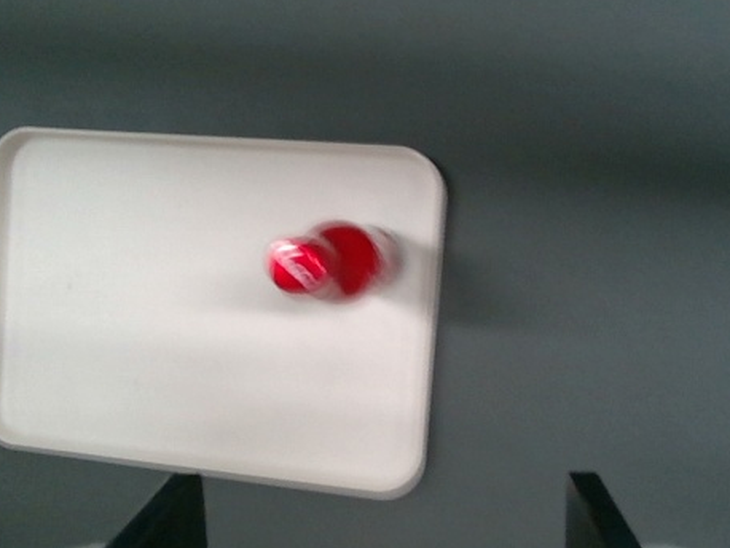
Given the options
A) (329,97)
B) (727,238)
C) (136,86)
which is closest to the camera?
(727,238)

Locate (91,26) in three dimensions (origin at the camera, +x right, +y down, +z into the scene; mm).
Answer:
(-225, -205, 525)

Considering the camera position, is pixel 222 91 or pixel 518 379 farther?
pixel 222 91

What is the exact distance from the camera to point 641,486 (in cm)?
44.6

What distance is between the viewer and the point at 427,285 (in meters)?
0.473

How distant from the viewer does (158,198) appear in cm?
51.7

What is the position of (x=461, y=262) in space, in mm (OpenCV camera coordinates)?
(75, -9, 469)

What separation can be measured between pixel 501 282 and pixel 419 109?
148 mm

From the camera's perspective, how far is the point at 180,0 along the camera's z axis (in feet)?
1.671

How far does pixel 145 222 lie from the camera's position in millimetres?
520

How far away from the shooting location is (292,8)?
49.1 cm

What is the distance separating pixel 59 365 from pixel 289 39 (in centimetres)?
33.3

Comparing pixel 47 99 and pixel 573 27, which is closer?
pixel 573 27

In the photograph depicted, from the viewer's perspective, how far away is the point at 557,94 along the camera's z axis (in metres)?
0.452

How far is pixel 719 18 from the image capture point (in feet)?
1.402

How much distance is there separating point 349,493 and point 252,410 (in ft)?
0.336

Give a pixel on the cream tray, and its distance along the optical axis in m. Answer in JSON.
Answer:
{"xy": [139, 305], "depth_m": 0.523}

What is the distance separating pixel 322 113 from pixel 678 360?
0.331m
